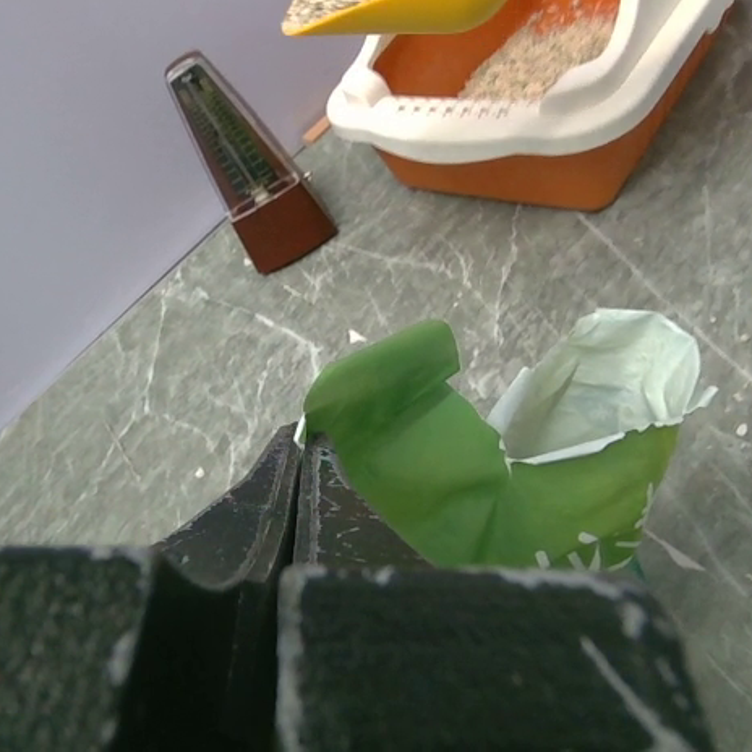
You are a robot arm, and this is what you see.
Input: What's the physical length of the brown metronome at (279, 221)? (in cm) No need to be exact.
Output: It's 21 centimeters long.
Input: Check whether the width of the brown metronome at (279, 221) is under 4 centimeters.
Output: No
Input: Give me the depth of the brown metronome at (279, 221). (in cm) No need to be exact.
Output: Maybe 62 centimeters.
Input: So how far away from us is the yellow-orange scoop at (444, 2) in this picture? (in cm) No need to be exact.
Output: Maybe 28 centimeters.
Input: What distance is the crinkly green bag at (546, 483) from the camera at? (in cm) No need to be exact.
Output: About 21 centimeters.
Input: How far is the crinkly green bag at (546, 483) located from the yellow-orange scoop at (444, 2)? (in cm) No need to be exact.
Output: The distance is about 22 centimeters.
